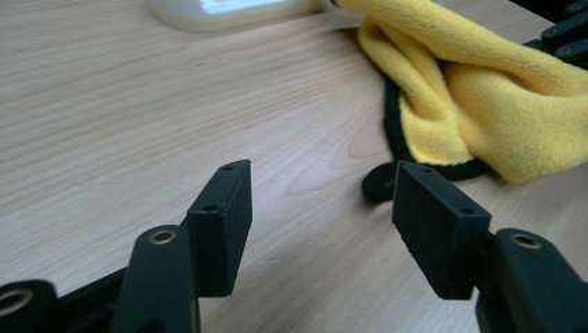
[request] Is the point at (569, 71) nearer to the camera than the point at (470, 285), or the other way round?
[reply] point at (470, 285)
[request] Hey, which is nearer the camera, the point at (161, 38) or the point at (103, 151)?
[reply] point at (103, 151)
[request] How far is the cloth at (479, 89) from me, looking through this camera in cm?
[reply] 19.0
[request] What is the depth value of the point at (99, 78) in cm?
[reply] 16.8
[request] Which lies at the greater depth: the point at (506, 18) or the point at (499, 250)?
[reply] point at (506, 18)
